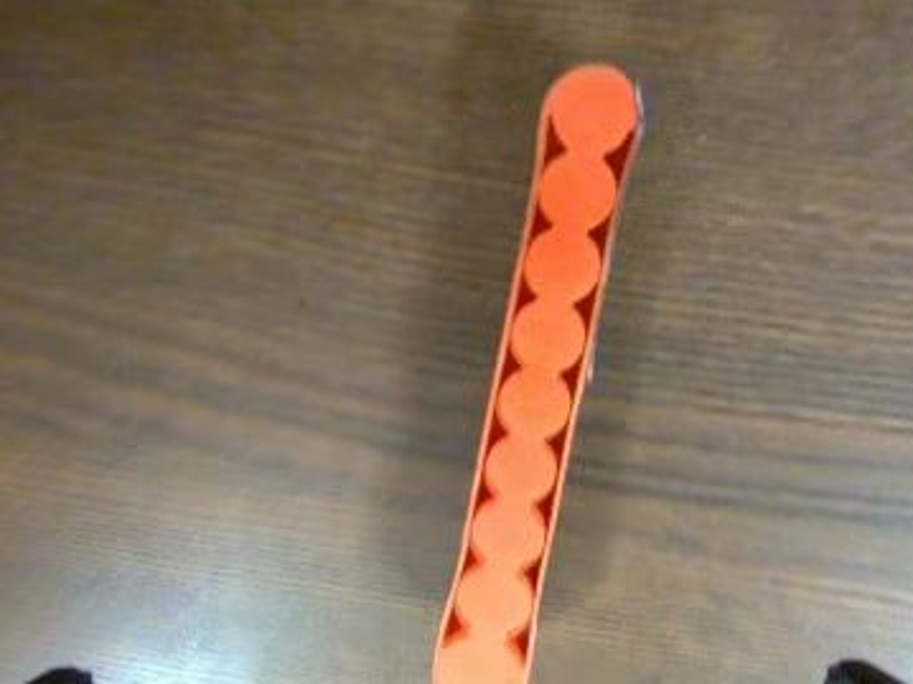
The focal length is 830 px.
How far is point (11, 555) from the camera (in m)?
0.20
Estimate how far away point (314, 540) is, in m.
0.19
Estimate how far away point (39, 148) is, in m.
0.17
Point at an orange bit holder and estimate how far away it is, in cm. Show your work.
Pixel: (591, 108)
Opposite edges: (495, 383), (577, 399)
Size in pixels = √((577 - 495)² + (399 - 383)²) = 84 px
Physical size ≈ 1.5 cm
Depth = focal length · physical size / size in pixels = 830 · 1.5 / 84 = 14.8 cm
